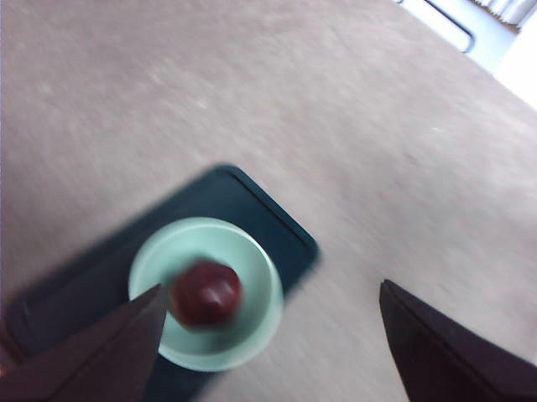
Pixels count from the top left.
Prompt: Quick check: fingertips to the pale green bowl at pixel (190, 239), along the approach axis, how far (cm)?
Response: 22.0

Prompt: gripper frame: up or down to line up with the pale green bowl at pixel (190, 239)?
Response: down

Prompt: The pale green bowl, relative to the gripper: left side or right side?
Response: left

